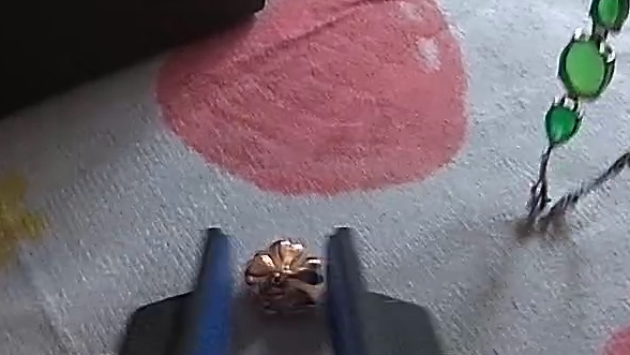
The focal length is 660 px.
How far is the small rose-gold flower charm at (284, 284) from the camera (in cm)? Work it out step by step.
Actual size ≈ 1.5 cm
Opposite edges: (281, 238), (286, 312)
Size in the image = √((286 - 281)² + (312 - 238)²) = 74 px
Depth = focal length · actual size / size in the image = 660 · 1.5 / 74 = 13.4 cm
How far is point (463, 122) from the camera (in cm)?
15.4
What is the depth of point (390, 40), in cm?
17.0
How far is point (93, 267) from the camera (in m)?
0.129
